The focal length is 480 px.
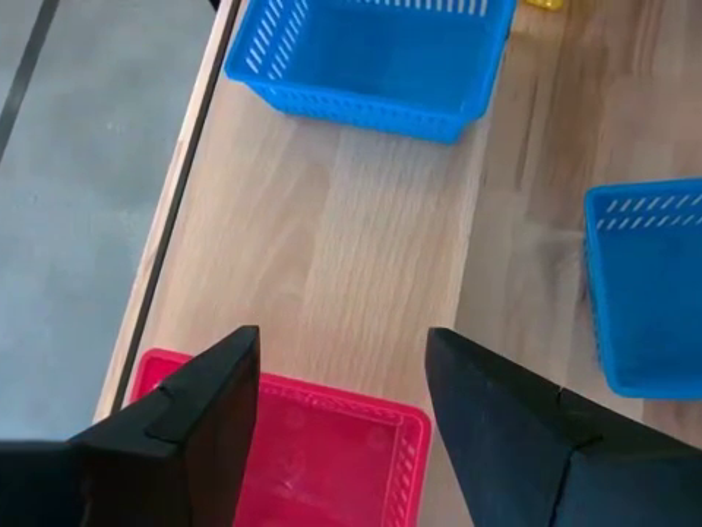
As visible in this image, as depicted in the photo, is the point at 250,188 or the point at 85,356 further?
the point at 85,356

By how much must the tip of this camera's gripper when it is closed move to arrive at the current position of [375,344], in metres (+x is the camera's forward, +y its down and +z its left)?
(0.177, 0.029, -0.014)

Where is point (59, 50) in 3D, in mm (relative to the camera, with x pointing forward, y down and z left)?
(1486, -708, 968)

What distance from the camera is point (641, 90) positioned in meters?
0.34

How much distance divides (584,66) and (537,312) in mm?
181

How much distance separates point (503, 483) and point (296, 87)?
0.847ft

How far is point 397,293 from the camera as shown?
292 mm

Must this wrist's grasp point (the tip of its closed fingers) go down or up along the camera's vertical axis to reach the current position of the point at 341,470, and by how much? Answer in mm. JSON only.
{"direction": "down", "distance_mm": 101}

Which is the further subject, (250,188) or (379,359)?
(250,188)

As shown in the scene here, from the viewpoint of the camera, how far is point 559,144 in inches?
13.45

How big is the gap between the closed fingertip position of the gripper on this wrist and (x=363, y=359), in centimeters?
18.0

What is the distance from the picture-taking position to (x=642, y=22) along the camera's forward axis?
1.155 feet

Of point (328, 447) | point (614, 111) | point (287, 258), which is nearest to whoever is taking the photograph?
point (328, 447)

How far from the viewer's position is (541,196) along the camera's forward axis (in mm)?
335

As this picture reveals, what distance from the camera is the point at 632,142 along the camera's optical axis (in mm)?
333

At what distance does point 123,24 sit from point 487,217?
5.192ft

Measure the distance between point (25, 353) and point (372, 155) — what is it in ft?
4.51

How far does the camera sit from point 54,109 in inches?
56.46

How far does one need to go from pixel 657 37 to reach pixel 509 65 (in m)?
0.10

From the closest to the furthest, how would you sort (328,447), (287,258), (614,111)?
1. (328,447)
2. (287,258)
3. (614,111)

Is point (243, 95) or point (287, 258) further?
point (243, 95)

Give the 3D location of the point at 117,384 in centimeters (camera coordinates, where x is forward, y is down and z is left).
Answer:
(31.8, 8.5, 16.4)

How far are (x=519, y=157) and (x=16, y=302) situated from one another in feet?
4.82

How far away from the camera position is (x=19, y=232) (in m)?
1.35

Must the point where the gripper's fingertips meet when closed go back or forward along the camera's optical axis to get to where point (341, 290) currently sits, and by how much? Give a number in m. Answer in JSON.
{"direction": "forward", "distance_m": 0.188}

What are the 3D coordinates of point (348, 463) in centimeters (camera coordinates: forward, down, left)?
(27.5, 11.7, 0.2)

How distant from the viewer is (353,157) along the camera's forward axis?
1.041 feet
